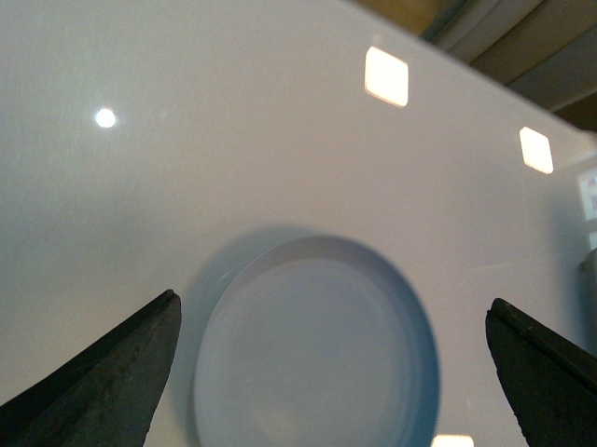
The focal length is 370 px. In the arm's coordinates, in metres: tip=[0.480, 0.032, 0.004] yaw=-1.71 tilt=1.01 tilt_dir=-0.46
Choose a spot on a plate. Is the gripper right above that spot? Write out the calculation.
Plate: pixel (318, 356)
Going straight down, the gripper lands at: (189, 352)
Gap right in the picture: about 0.095 m
Gap up in the picture: about 0.003 m
Picture right, in the arm's axes = (cos(yaw), sin(yaw)) = (cos(-1.71), sin(-1.71)) = (-0.139, -0.990)
Picture up, in the arm's axes = (-sin(yaw), cos(yaw)) = (0.990, -0.139)
Move = gap right * picture right + gap up * picture up = 0.095 * (-0.139, -0.990) + 0.003 * (0.990, -0.139) = (-0.010, -0.094) m
New position = tip + move = (0.480, 0.032) + (-0.010, -0.094) = (0.470, -0.062) m
Distance to move = sqrt((-0.010)^2 + (-0.094)^2) = 0.095 m
Lined up (within 0.02 m)? 0.095 >= 0.02, so no
